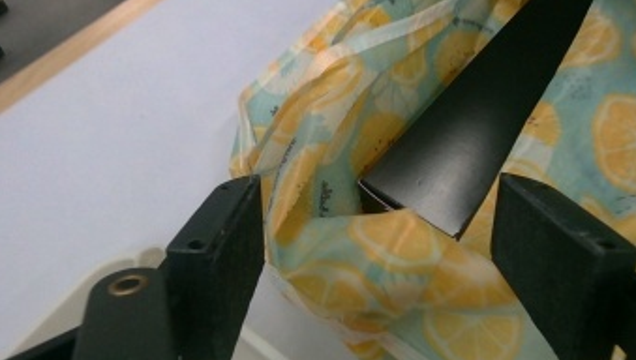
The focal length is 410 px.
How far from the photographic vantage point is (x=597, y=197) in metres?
0.16

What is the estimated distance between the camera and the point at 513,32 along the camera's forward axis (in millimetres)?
214

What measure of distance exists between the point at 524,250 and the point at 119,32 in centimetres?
40.3

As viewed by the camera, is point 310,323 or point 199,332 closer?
point 199,332

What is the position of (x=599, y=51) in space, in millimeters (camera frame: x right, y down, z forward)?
(135, -62, 188)

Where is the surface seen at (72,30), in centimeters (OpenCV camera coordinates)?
(-90.9, -55.3, 154.0)

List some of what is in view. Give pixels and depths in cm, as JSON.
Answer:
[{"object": "cloth", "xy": [635, 134], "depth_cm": 17.2}]

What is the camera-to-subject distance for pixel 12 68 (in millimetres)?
1469

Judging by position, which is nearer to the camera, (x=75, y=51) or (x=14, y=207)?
(x=14, y=207)

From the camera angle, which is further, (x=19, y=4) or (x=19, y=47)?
(x=19, y=4)

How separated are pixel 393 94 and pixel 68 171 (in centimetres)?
23.0

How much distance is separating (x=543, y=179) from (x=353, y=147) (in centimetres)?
8.2

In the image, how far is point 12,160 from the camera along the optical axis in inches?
12.07

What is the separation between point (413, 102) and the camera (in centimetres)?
21.9

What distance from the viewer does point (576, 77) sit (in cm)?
18.3

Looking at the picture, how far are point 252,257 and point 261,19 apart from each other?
304mm

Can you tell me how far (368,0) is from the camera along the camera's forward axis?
21.2 centimetres

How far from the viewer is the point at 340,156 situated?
180mm
